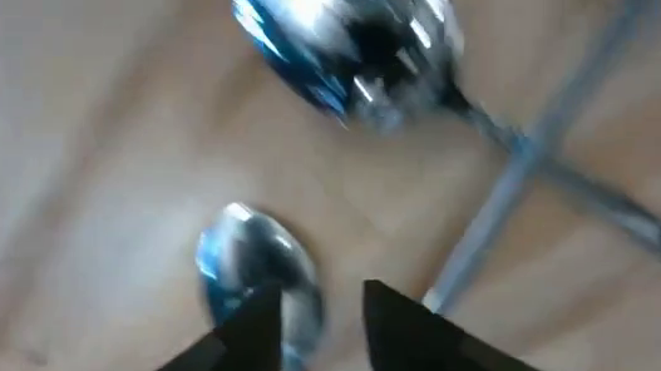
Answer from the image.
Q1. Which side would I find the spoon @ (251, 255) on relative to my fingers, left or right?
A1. left

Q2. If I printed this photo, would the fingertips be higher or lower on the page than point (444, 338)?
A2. higher

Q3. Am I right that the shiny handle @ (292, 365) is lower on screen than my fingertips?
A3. yes

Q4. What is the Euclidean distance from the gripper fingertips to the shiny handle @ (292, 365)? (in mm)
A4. 76 millimeters

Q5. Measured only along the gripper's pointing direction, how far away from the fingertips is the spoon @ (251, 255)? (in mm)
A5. 24 millimeters

